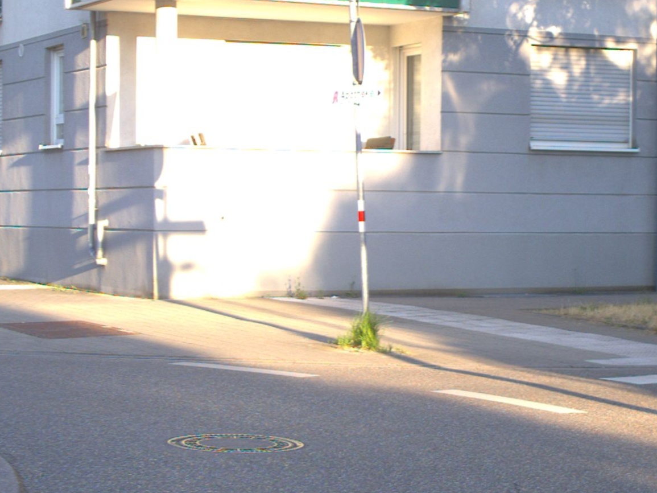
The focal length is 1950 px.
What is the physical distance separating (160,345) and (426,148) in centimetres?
787

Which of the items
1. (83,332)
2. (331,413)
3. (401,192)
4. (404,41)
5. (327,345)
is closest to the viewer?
(331,413)

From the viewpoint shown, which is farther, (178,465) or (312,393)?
(312,393)

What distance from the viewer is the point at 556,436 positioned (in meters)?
12.6

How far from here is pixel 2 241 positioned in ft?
94.3

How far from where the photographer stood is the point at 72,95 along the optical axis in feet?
85.9

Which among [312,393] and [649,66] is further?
[649,66]

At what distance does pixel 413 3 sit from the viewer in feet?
77.1

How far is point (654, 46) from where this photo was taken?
25.9 meters

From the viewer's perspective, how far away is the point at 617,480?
10948 mm

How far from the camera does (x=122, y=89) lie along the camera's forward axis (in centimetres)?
2393

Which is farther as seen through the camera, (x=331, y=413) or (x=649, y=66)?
(x=649, y=66)

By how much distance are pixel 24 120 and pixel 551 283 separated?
7948 mm

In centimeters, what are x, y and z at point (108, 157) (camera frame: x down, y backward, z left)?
(-109, -2422, 274)

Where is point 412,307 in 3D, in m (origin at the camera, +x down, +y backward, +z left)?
(0.73, -23.64, -1.02)

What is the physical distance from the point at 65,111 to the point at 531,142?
6.28 meters

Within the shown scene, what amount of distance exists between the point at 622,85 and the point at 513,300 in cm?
332

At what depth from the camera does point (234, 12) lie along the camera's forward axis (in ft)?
74.7

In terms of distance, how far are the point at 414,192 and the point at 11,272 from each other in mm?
7132

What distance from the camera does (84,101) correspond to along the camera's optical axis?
82.7 ft

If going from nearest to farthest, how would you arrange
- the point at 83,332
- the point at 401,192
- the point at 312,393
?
the point at 312,393
the point at 83,332
the point at 401,192

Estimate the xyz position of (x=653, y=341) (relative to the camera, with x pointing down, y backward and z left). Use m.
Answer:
(0.94, -19.53, -3.24)

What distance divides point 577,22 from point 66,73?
22.4 ft
